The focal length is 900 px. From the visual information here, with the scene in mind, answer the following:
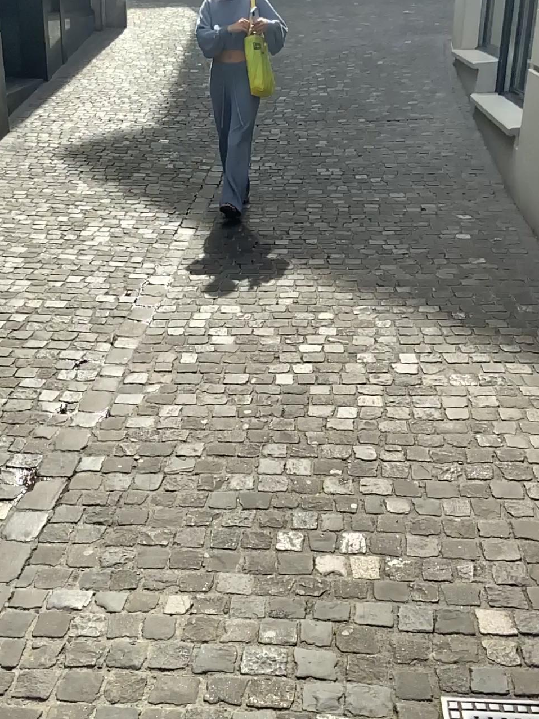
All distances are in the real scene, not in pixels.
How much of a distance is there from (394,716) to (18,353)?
8.16 ft

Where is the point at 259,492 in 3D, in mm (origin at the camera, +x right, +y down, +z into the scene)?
(-33, 425, 2859)

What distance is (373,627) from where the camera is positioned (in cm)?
224

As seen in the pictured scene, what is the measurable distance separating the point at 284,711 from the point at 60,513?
106 cm

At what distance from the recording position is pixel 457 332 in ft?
13.4

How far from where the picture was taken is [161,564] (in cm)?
250

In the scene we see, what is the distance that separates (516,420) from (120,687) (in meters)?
1.84

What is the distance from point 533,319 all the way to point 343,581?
2.23m

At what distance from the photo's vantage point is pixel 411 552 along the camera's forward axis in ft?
8.38

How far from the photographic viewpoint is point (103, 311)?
4.38m

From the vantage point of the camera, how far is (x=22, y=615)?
90.0 inches

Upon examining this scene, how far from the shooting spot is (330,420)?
3313 mm

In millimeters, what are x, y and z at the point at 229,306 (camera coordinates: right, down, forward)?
(-197, -258, 4415)

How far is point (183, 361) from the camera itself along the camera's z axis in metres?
3.82

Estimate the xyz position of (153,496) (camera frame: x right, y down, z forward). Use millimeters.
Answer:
(-368, 436, 2832)

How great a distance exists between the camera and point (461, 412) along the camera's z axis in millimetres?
3363
